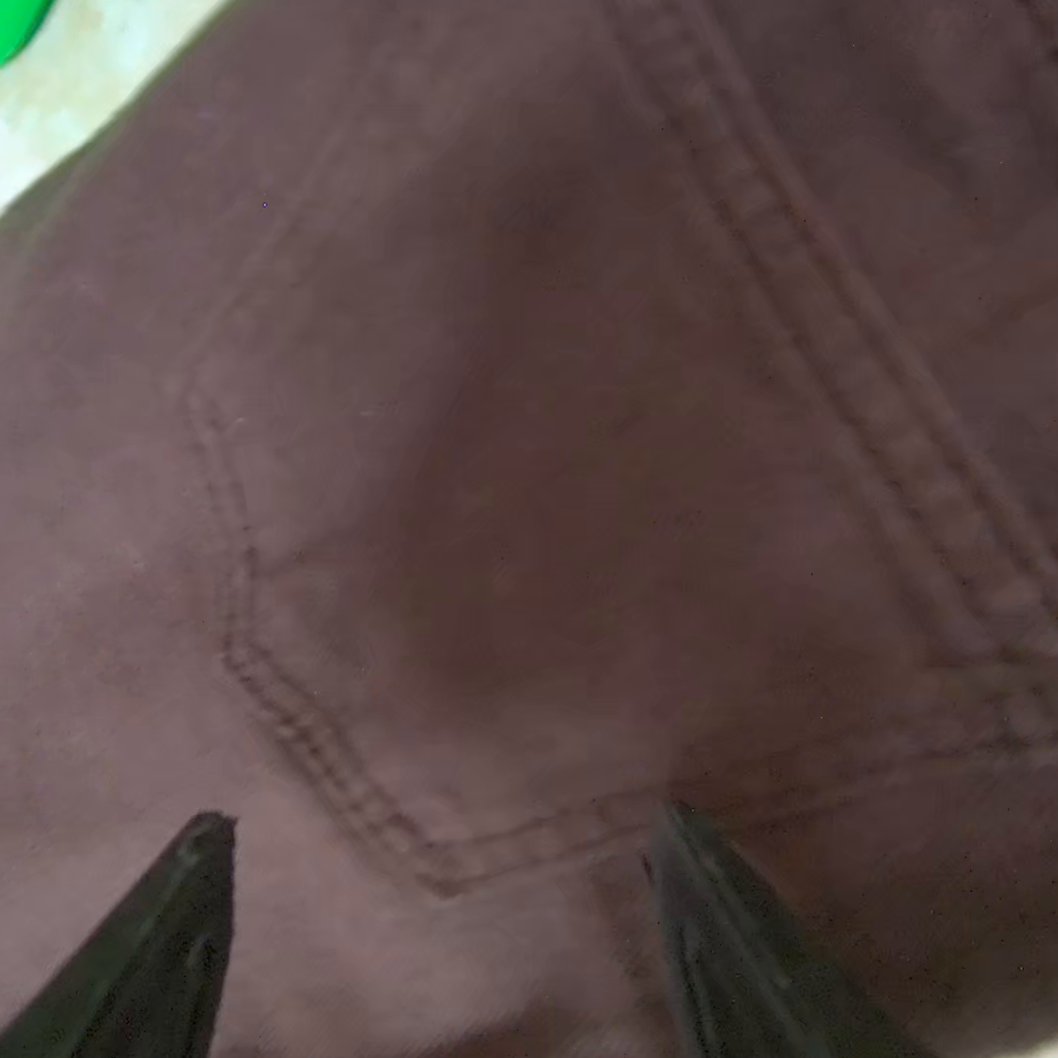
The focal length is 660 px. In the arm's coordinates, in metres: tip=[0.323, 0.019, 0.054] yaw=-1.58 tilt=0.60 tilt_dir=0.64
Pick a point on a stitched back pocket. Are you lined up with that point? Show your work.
Stitched back pocket: pixel (609, 524)
Going straight down, the gripper lands at: (490, 799)
Offset right in the image ≈ 0.021 m
Offset up in the image ≈ 0.046 m
Image right, in the arm's axes = (cos(yaw), sin(yaw)) = (cos(-1.58), sin(-1.58)) = (-0.009, -1.000)
Image up, in the arm's axes = (-sin(yaw), cos(yaw)) = (1.000, -0.009)
Move = offset right * image right + offset up * image up = 0.021 * (-0.009, -1.000) + 0.046 * (1.000, -0.009) = (0.046, -0.021) m
Target = tip + move = (0.323, 0.019) + (0.046, -0.021) = (0.369, -0.002) m
Distance to move = sqrt(0.046^2 + (-0.021)^2) = 0.051 m
Lined up (within 0.02 m)? 0.051 >= 0.02, so no
